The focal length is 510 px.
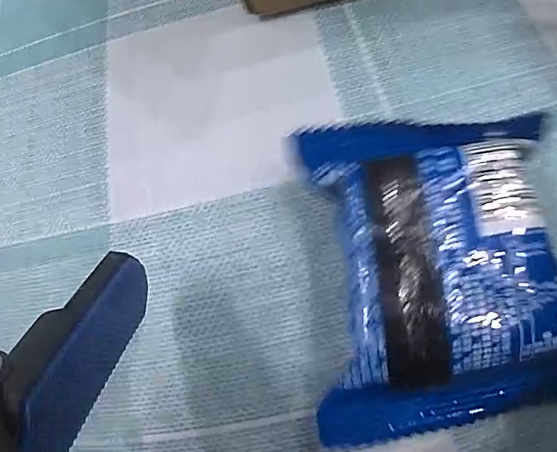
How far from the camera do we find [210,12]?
8.28 inches

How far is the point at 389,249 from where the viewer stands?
13.0 centimetres

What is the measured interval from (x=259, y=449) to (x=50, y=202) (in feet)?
0.398

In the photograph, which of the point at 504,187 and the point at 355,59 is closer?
the point at 504,187

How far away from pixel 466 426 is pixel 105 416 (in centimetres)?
11.6

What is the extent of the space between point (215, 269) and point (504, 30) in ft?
0.490

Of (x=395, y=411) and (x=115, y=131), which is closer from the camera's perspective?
(x=395, y=411)

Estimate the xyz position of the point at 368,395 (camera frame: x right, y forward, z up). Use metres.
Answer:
(0.022, 0.128, -0.046)

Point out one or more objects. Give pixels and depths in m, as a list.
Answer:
- checked tabletop (42,57): 0.219 m

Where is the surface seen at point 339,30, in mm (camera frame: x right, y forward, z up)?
(24, 196, 80)

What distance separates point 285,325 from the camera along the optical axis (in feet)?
0.526

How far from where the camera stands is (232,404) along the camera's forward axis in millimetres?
155

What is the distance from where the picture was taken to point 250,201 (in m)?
0.176

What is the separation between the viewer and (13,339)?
0.173 metres

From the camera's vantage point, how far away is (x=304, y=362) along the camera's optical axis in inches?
6.12

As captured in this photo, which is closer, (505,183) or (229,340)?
(505,183)

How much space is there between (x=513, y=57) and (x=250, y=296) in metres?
0.137

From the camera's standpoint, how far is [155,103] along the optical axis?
198mm
